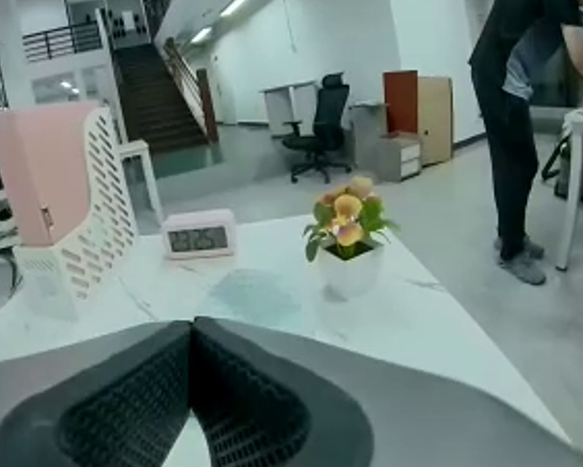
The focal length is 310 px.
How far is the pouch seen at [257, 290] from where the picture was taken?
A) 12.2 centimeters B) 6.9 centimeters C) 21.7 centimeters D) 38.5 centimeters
D
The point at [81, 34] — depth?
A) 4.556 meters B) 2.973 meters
B
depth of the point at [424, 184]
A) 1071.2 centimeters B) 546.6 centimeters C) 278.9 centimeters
C
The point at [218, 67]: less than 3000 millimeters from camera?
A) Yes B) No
B
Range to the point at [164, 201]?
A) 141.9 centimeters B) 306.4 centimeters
B
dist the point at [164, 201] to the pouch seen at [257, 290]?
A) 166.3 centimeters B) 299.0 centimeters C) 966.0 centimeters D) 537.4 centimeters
B
